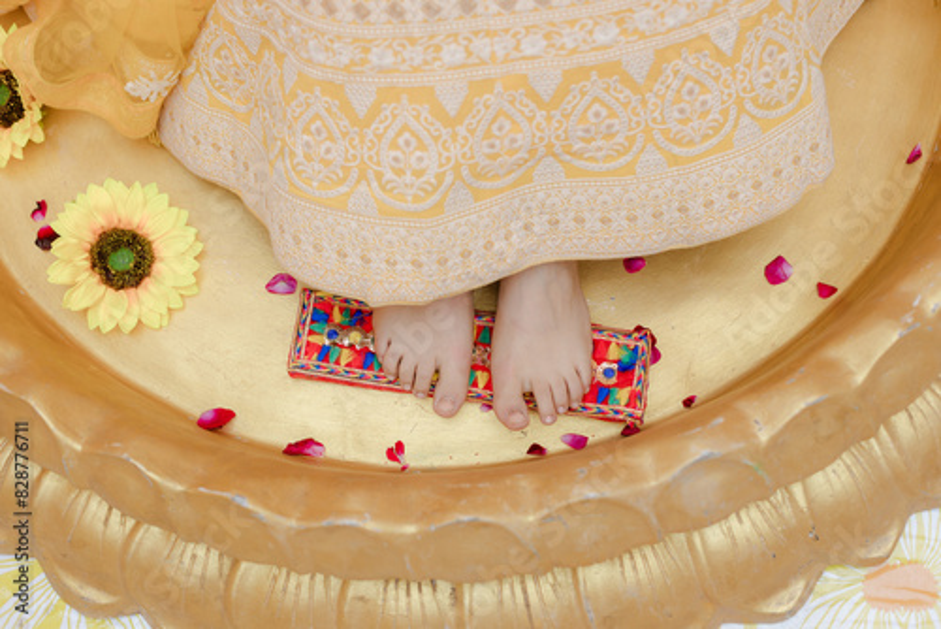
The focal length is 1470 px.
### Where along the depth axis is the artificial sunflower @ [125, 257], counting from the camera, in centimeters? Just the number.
128.9

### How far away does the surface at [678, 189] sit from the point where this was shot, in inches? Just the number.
43.4

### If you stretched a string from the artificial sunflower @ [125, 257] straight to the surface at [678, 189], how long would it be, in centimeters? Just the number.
49.6

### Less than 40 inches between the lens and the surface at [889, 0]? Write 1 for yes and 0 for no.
0

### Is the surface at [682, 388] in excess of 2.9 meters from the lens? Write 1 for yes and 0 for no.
0

